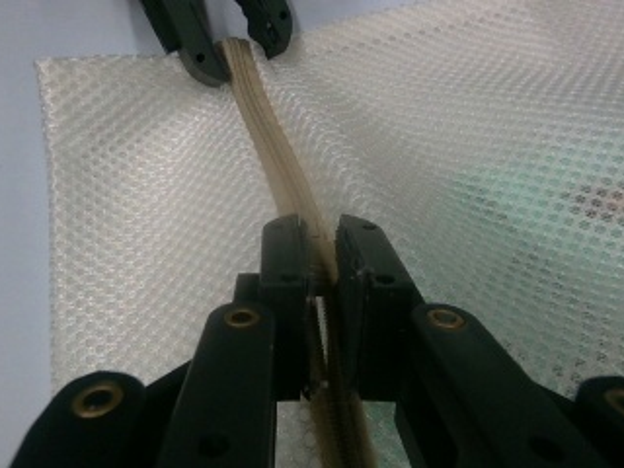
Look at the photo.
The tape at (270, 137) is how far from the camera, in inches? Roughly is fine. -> 6 inches
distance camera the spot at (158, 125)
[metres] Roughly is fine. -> 0.15 metres
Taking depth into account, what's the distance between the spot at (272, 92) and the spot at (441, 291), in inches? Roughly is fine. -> 4 inches
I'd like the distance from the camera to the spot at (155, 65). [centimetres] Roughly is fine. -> 15 centimetres
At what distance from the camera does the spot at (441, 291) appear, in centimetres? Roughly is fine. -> 12 centimetres
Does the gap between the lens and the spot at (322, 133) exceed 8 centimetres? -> yes
